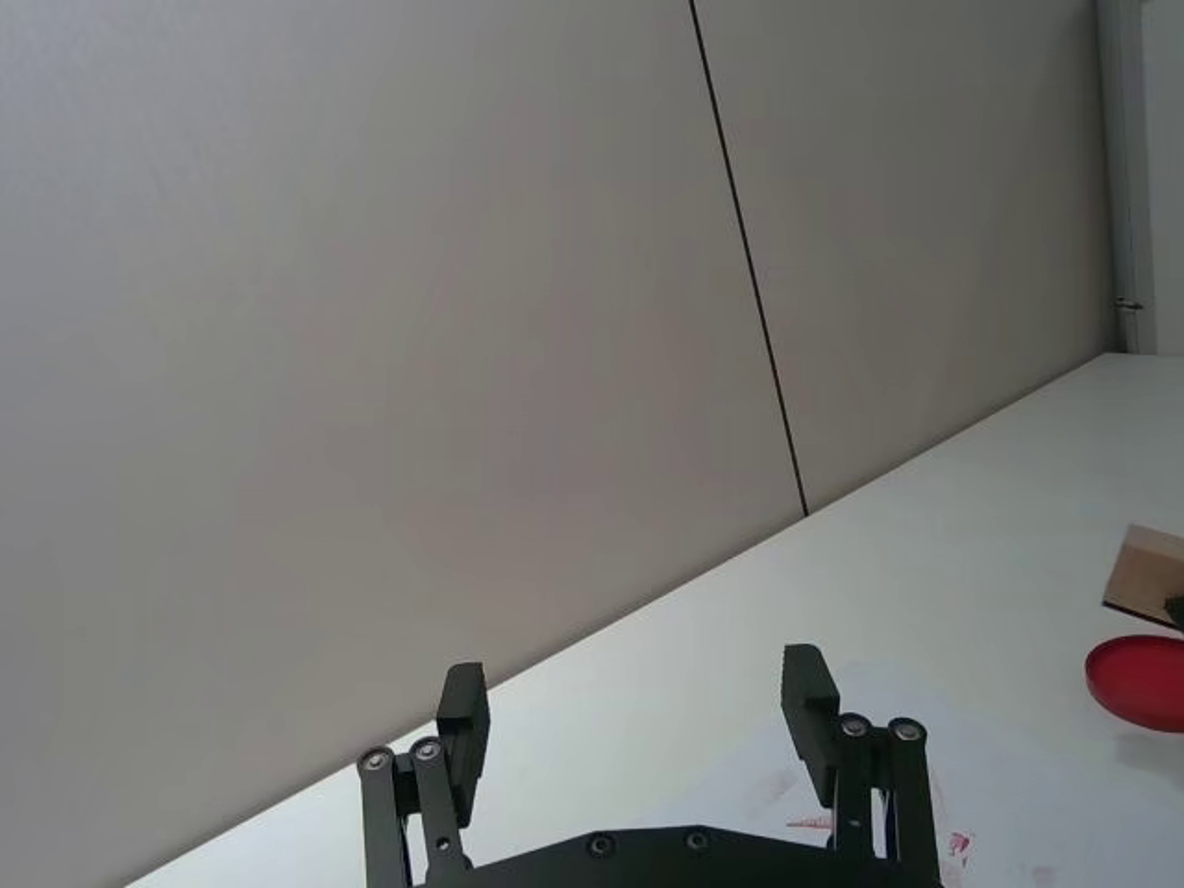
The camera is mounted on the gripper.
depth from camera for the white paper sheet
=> 321 mm
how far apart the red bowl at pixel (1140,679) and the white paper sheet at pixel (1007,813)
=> 112 mm
